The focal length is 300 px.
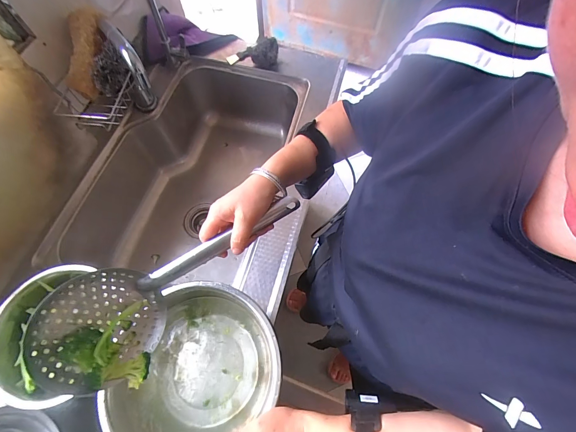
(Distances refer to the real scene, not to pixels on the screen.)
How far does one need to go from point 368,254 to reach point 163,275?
26.0 cm

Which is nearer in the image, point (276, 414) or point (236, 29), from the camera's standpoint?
point (276, 414)

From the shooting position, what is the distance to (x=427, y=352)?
9.53 inches

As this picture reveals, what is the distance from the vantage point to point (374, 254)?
10.90 inches

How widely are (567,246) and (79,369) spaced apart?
473 mm

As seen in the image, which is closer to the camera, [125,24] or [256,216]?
[256,216]

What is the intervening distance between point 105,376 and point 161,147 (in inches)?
24.48

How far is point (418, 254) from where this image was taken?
0.826 ft

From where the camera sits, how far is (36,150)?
567mm

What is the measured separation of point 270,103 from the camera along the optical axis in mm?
873

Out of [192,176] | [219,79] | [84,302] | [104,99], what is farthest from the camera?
[192,176]

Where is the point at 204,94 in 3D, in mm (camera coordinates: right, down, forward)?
(-239, -351, 864)

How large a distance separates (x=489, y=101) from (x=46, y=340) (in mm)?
472

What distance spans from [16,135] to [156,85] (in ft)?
1.288

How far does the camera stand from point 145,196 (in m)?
0.830

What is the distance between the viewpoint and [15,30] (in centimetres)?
52.1

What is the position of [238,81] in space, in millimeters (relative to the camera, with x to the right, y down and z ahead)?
(-139, -379, 842)

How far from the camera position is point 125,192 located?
775 millimetres

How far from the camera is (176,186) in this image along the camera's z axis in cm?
90.6

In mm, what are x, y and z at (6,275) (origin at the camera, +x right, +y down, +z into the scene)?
(-509, 108, 546)

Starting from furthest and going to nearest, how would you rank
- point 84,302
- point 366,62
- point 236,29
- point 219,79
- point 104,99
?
point 236,29 > point 366,62 > point 219,79 > point 104,99 > point 84,302

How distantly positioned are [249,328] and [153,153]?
1.834 ft

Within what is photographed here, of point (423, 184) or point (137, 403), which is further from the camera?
point (137, 403)
